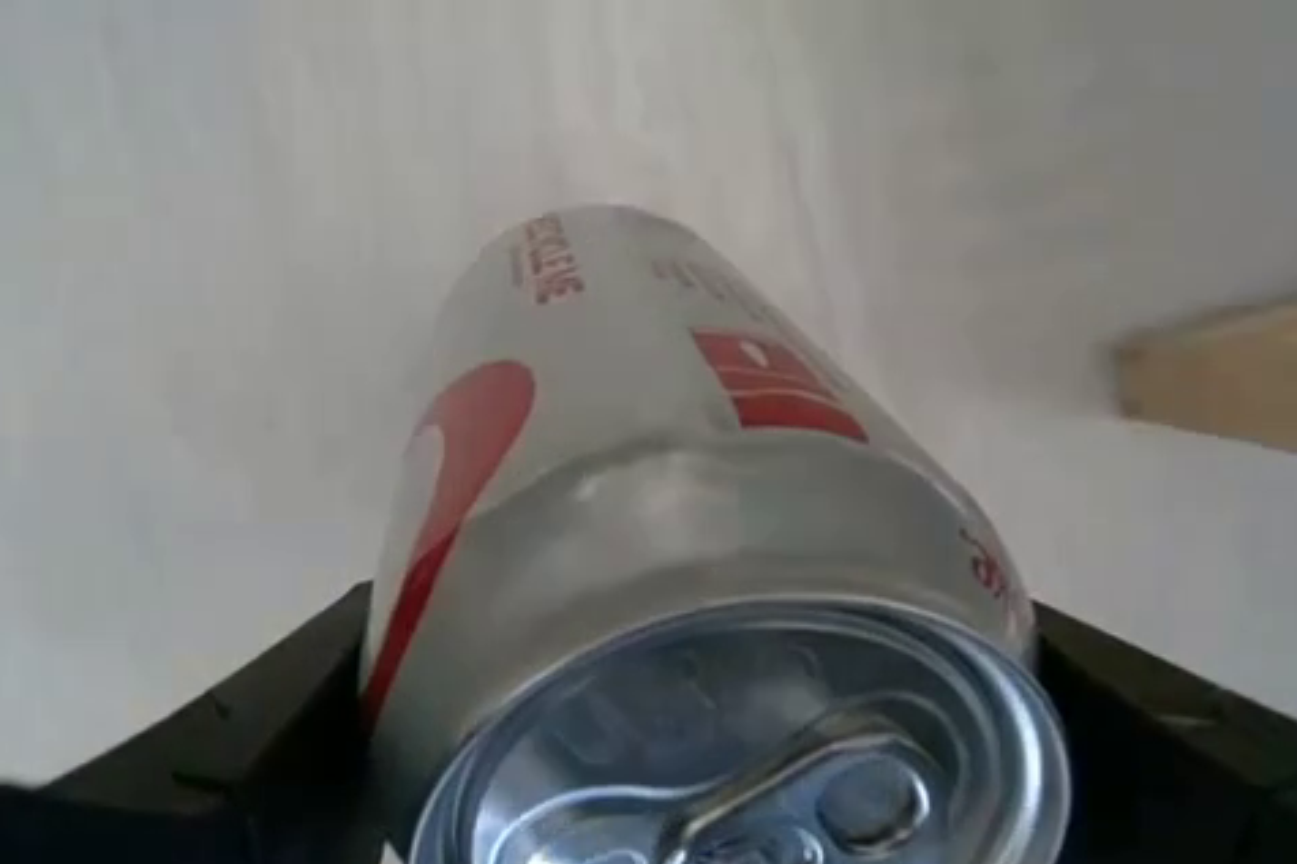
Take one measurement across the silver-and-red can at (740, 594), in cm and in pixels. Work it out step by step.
Real span ~ 5.8 cm
Opposite edges: (377, 594), (1025, 594)
Apparent span = 1025 - 377 = 648 px
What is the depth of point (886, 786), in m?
0.075
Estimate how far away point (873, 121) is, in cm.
20.5
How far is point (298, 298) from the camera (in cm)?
21.0
